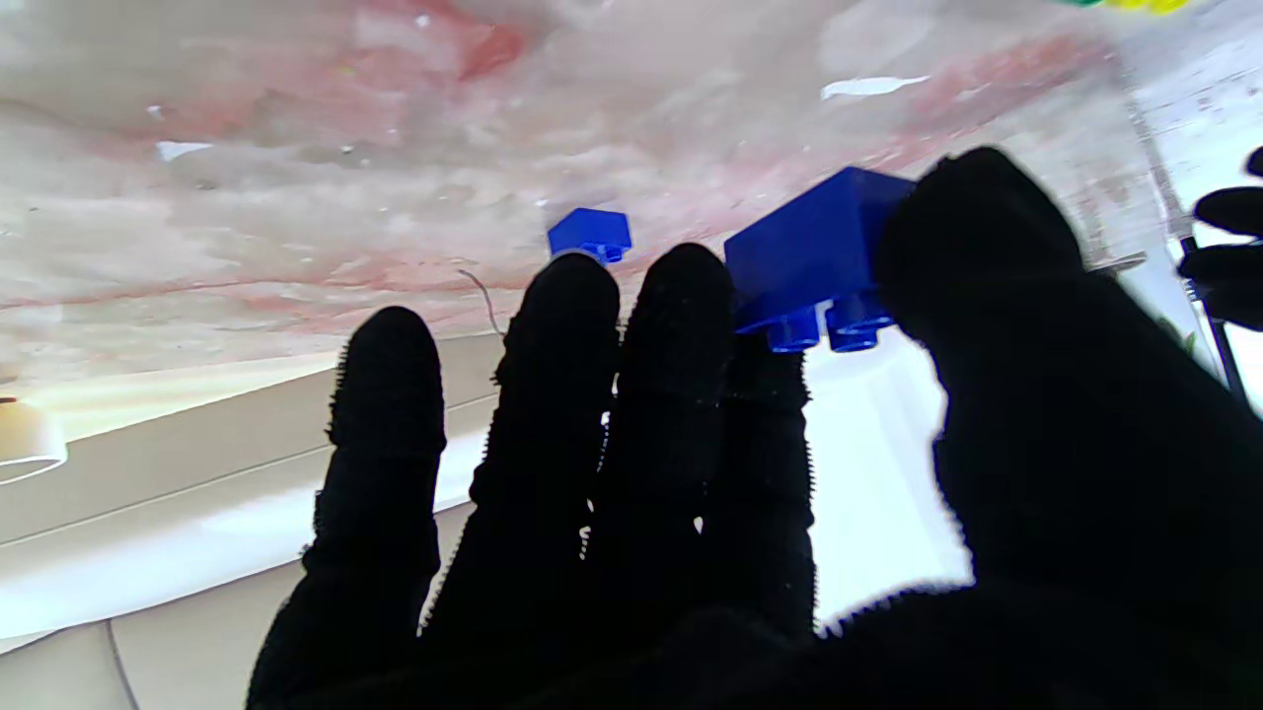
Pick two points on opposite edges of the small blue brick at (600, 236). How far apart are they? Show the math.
Physical size ≈ 4.3 cm
Opposite edges: (549, 229), (630, 241)
Size in the image = √((630 − 549)² + (241 − 229)²) = 82 px
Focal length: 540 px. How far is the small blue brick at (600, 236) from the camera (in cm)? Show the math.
Distance = focal length × physical size ÷ size in the image = 540 × 4.3 ÷ 82 = 28.3 cm
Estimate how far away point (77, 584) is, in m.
0.361
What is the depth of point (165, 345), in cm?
35.3
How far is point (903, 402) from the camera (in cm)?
63.2
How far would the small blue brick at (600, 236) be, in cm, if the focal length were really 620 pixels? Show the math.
Distance = focal length × physical size ÷ size in the image = 620 × 4.3 ÷ 82 = 32.5 cm
